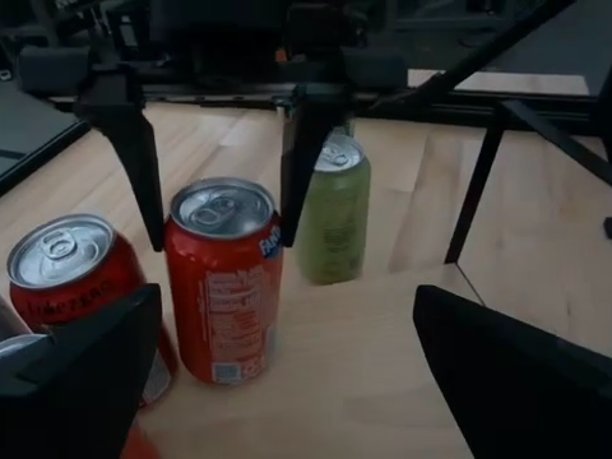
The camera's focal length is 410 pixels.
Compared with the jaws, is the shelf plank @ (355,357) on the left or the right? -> right
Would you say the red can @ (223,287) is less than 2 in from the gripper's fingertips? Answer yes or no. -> No.
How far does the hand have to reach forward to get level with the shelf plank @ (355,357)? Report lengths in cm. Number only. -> 14.2
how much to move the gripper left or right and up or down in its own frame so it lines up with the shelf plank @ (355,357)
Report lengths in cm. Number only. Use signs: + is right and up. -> [5.9, -12.2]
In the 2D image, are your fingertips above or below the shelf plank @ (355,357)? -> Above.
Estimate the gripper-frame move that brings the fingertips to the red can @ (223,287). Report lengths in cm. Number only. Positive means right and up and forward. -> [-2.5, -4.0, 8.7]
